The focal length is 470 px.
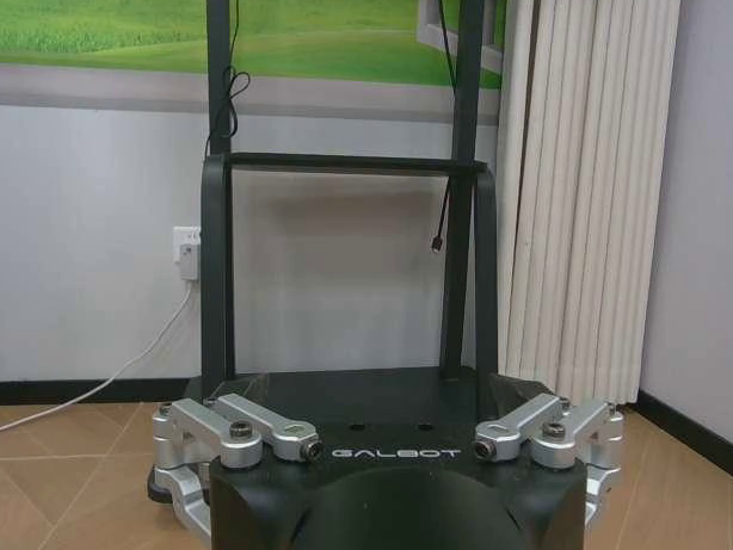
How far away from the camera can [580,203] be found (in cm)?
106.1

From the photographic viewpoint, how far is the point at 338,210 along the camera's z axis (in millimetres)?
1127

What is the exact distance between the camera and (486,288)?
36.56 inches

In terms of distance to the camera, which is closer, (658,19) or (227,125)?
(227,125)

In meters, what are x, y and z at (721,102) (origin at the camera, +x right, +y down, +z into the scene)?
(0.724, -0.353, 0.960)

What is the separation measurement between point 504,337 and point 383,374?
0.303 m

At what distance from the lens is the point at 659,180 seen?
107.3 centimetres

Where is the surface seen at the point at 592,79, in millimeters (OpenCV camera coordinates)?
(489, -424, 1013)

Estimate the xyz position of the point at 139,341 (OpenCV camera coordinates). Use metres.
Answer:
(-0.551, 0.162, 1.115)

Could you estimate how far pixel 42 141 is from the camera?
1.003 meters

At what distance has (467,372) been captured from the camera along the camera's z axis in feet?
3.839

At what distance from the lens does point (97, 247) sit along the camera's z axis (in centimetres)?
106.2

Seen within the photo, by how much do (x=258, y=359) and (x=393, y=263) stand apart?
0.416 meters

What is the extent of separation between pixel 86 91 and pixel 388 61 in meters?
0.672

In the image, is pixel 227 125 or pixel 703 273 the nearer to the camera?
pixel 227 125

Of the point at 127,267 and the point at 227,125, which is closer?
the point at 227,125

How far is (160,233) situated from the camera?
3.532ft

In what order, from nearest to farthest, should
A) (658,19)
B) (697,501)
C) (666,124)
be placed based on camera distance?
(697,501)
(658,19)
(666,124)

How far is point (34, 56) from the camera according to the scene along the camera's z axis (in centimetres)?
97.0

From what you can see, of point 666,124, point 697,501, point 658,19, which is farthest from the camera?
point 666,124

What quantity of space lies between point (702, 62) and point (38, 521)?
1528mm

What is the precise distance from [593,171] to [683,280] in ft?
1.052

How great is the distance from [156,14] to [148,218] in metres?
0.442
